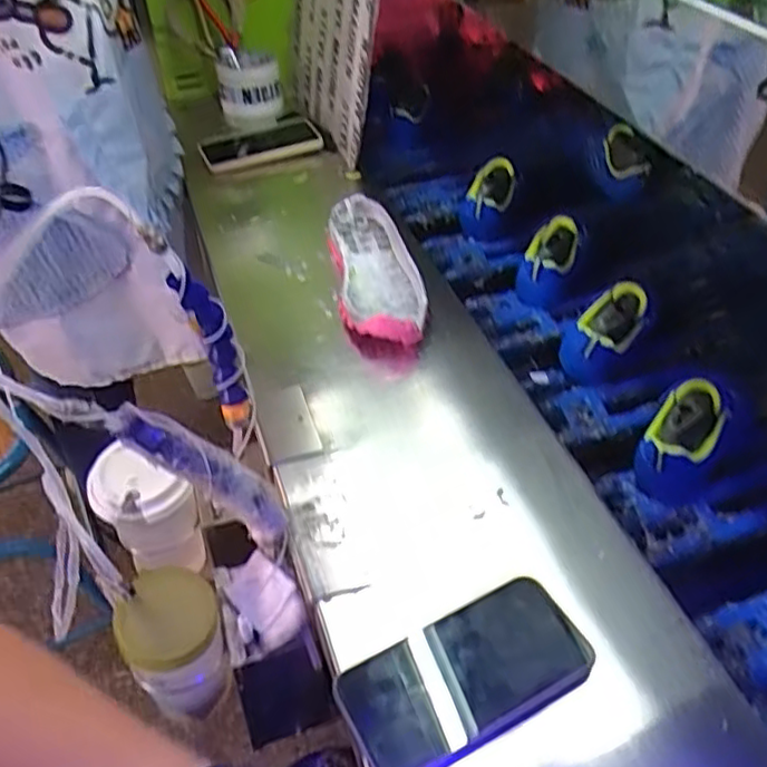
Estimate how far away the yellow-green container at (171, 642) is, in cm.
56.7
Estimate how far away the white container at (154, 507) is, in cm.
65.2
